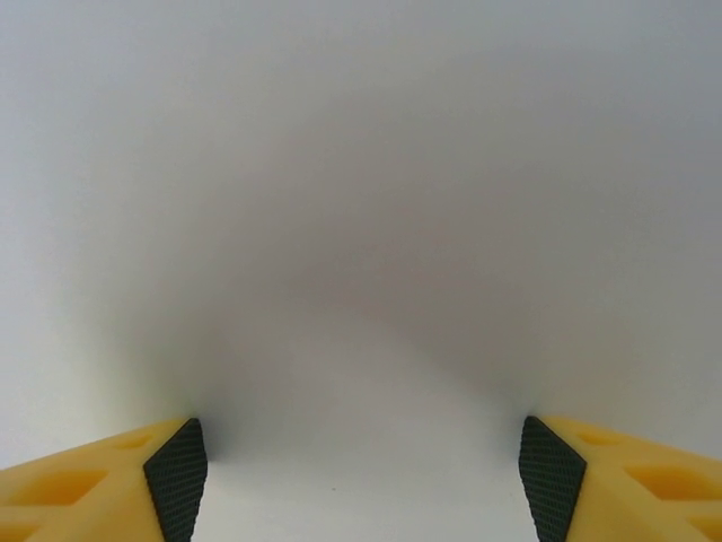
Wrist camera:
Which is closer to the camera if you compare pixel (406, 443) and pixel (326, 107)?
(a) pixel (406, 443)
(b) pixel (326, 107)
Answer: b
Need depth of pixel (199, 238) from the camera.
(a) 7.7 centimetres
(b) 13.2 centimetres
Answer: a
Please tell me the depth of pixel (415, 129) as seen from the camera.
(a) 15.4 centimetres
(b) 6.9 centimetres
(c) 10.3 centimetres
(d) 4.6 centimetres
Answer: b
